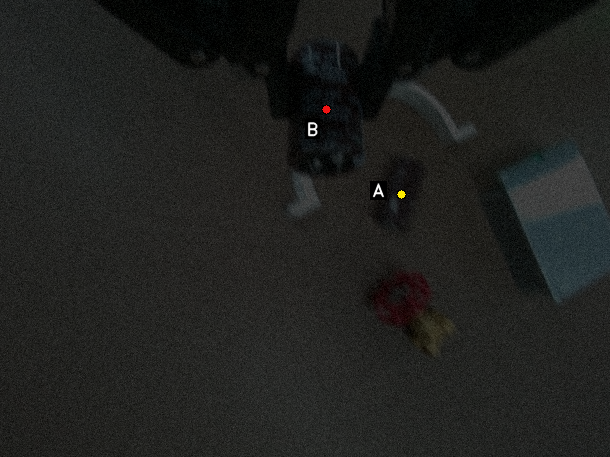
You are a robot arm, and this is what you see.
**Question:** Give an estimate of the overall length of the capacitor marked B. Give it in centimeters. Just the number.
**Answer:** 5.4

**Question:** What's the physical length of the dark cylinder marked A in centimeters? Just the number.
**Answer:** 6.7

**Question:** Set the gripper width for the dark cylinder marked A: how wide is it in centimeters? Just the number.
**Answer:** 3.3

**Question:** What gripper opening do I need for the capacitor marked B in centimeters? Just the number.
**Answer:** 2.9

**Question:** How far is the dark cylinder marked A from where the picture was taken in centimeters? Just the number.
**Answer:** 33.1

